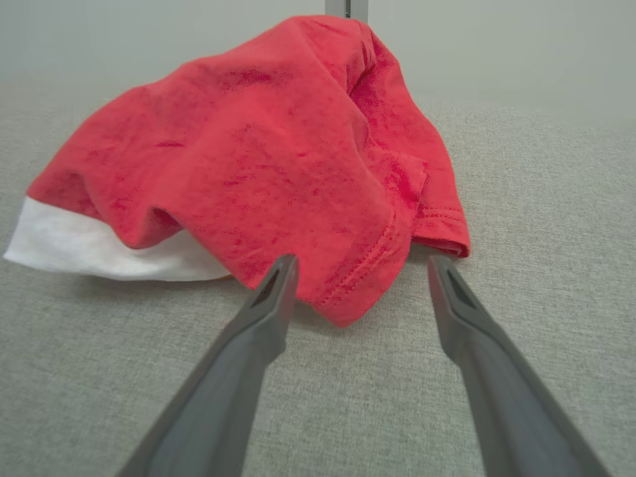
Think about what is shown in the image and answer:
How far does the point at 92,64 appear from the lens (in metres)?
0.80

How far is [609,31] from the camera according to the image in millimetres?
484

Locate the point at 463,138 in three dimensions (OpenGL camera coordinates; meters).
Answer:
(0.126, 0.087, -0.272)

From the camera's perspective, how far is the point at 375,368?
0.14 meters

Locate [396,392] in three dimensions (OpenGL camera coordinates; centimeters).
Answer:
(3.3, -6.4, -13.4)

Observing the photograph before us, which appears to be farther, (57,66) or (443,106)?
(57,66)

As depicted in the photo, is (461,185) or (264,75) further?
(461,185)

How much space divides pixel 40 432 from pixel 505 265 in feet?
0.75

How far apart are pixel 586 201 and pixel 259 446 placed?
245 mm

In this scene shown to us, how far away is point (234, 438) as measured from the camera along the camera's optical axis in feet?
0.22

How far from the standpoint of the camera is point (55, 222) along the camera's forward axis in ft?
0.52

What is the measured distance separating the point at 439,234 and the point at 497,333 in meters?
0.09

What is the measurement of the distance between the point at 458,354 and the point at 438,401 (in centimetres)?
6.5

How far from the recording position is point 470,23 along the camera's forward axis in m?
0.54

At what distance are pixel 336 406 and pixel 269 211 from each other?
0.09 m

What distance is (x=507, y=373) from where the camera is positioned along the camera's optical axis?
0.06 meters

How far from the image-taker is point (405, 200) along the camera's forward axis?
15.7 centimetres

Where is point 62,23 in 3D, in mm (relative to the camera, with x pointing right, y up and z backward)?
(-566, 477, -750)

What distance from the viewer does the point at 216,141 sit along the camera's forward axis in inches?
5.54

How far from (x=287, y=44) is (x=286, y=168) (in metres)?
0.06

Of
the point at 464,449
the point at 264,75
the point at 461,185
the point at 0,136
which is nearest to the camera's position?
the point at 464,449

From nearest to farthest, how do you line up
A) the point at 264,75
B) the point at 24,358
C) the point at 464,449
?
the point at 464,449 < the point at 264,75 < the point at 24,358
